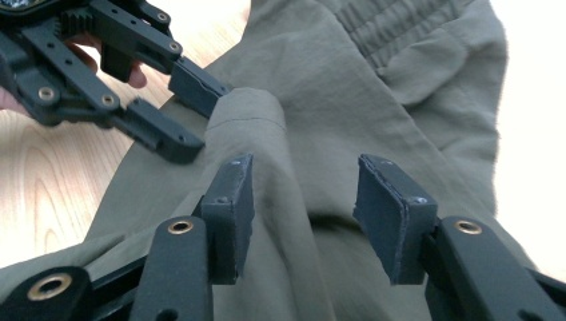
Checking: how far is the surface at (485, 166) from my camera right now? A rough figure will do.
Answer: 17 cm from the camera.
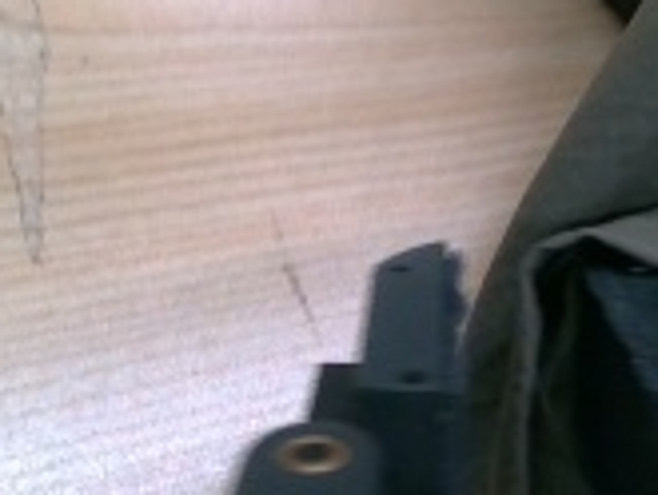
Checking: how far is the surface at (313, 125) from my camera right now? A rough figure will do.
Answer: 15 cm from the camera.
